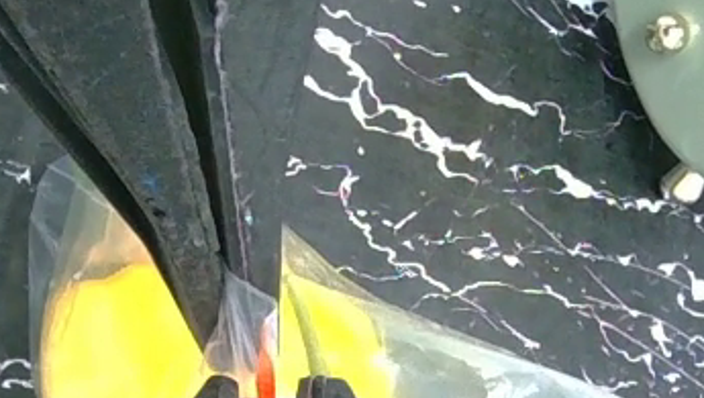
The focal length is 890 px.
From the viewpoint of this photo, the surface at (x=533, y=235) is 19.2 inches away.
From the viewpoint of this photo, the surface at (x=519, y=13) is 20.8 inches away.
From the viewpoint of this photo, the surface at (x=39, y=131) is 14.8 inches away.
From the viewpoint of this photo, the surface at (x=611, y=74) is 21.6 inches away.
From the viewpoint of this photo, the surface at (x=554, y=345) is 18.7 inches away.
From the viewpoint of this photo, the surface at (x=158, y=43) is 4.6 inches away.
